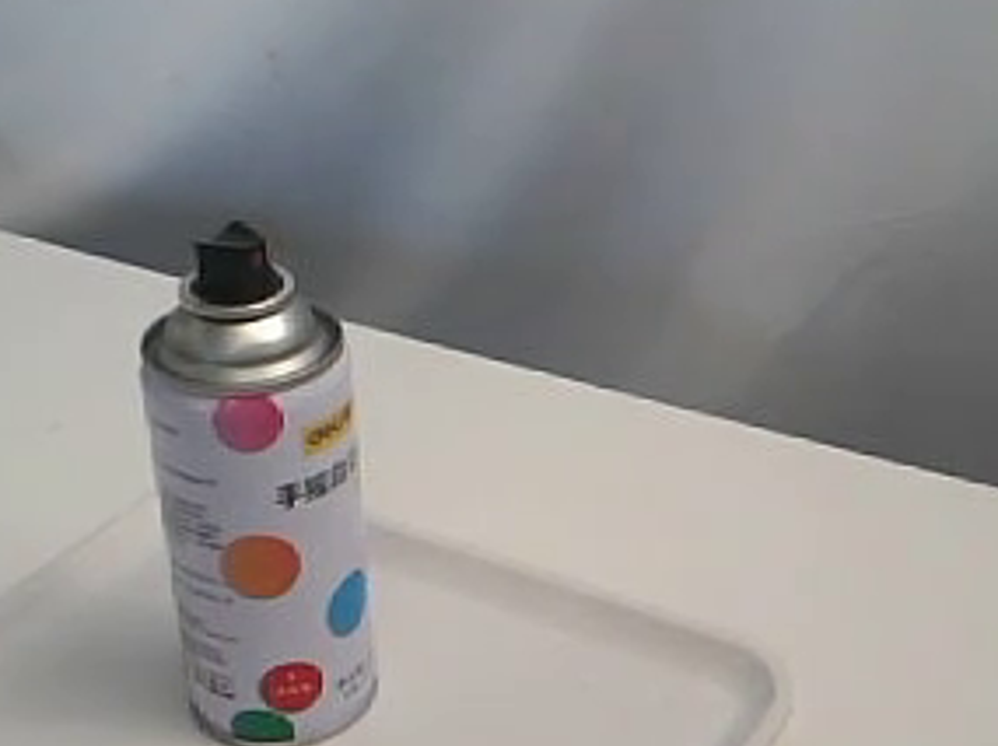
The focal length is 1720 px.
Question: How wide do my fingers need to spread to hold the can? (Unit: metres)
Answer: 0.056 m, roughly.

